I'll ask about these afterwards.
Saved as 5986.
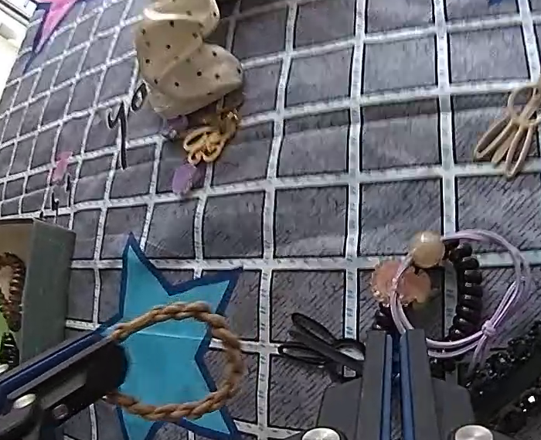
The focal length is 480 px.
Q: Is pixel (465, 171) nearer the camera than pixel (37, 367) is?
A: No
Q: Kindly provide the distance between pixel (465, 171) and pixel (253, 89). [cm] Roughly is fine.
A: approx 13 cm
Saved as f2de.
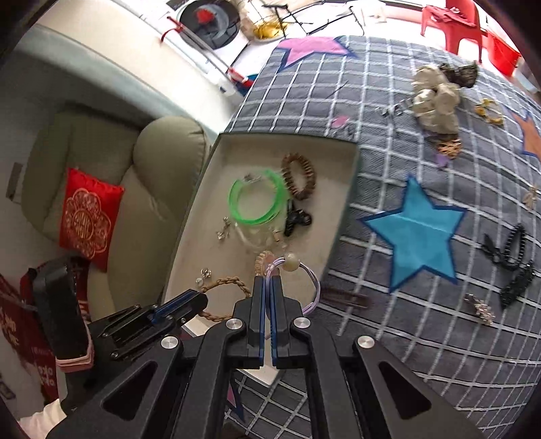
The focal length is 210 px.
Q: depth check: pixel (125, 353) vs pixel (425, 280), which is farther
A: My answer is pixel (425, 280).
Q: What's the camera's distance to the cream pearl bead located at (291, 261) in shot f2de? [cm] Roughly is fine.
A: It's roughly 14 cm from the lens.
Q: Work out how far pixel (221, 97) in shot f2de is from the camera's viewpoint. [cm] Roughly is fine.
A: Roughly 109 cm.
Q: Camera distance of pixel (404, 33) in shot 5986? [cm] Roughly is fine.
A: Roughly 22 cm.
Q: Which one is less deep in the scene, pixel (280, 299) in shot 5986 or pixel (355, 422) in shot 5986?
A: Going with pixel (355, 422) in shot 5986.
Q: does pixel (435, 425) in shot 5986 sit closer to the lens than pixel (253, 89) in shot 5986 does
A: Yes
